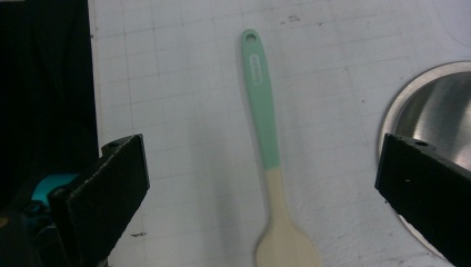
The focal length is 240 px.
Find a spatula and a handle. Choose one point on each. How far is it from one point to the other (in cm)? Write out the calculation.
Spatula: at (284, 249), depth ≈ 16.3 cm
Handle: at (257, 83), depth ≈ 18.2 cm
Offset in the image plane ≈ 11.7 cm
Depth offset = 18.2 - 16.3 = 1.9 cm
Distance = sqrt(offset in the image plane^2 + depth offset^2) = sqrt(11.7^2 + 1.9^2) = 11.9 cm
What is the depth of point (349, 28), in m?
0.188
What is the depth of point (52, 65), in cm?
33.5
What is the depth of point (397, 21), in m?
0.188
